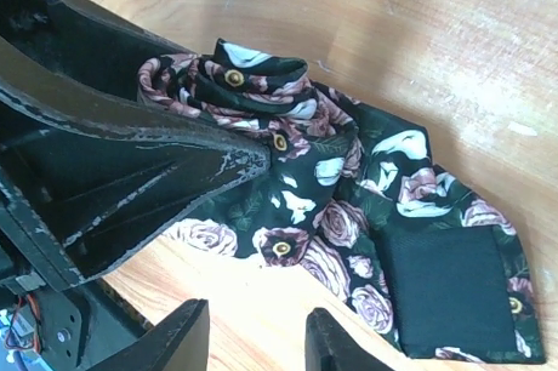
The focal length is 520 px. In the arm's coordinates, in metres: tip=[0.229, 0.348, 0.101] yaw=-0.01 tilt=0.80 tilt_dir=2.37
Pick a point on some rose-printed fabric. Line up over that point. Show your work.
Rose-printed fabric: at (353, 190)
Spot straight below the gripper: (381, 236)
Error right in the image ≈ -0.013 m
Error up in the image ≈ 0.017 m
Image right, in the arm's axes = (cos(yaw), sin(yaw)) = (cos(-0.01), sin(-0.01)) = (1.000, -0.010)
Image up, in the arm's axes = (-sin(yaw), cos(yaw)) = (0.010, 1.000)
Move = error right · image right + error up · image up = -0.013 · (1.000, -0.010) + 0.017 · (0.010, 1.000) = (-0.013, 0.017) m
Goal = tip + move = (0.229, 0.348) + (-0.013, 0.017) = (0.216, 0.365) m
Distance to move = √((-0.013)² + 0.017²) = 0.021 m
Lined up before moving (within 0.02 m)? 0.021 ≥ 0.02, so no
